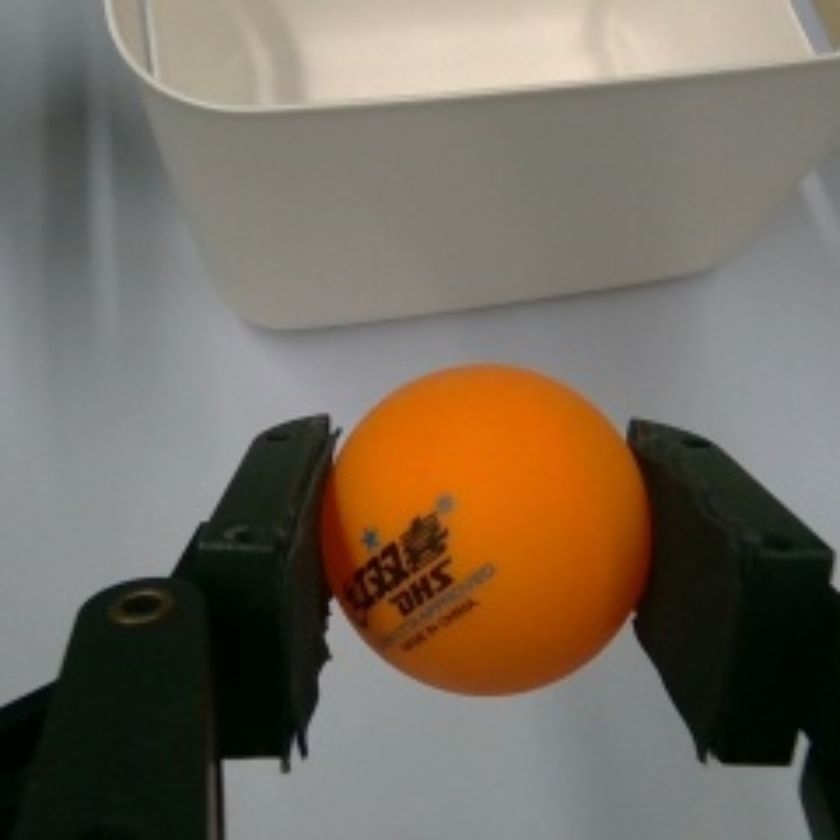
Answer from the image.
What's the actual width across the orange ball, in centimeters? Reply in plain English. roughly 3.7 centimeters
